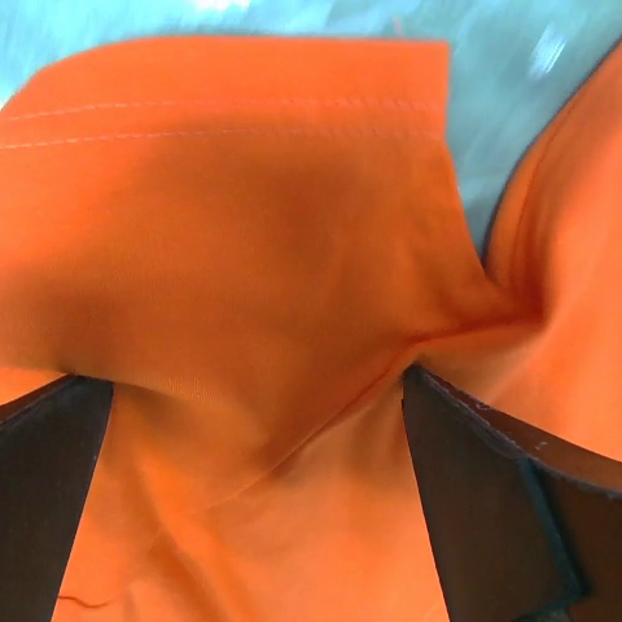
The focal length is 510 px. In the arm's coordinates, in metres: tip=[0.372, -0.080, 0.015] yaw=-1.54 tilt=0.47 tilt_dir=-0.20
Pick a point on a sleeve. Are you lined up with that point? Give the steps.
Sleeve: at (227, 233)
Where the gripper would land: (255, 374)
Gap right in the picture ≈ -0.007 m
Gap up in the picture ≈ 0.042 m
Picture right, in the arm's axes = (cos(yaw), sin(yaw)) = (cos(-1.54), sin(-1.54)) = (0.031, -1.000)
Picture up, in the arm's axes = (-sin(yaw), cos(yaw)) = (1.000, 0.031)
Move = gap right · picture right + gap up · picture up = -0.007 · (0.031, -1.000) + 0.042 · (1.000, 0.031) = (0.042, 0.008) m
Goal = tip + move = (0.372, -0.080) + (0.042, 0.008) = (0.414, -0.072) m
Length of the move = √(0.042² + 0.008²) = 0.043 m
Lined up (within 0.02 m)? 0.043 ≥ 0.02, so no
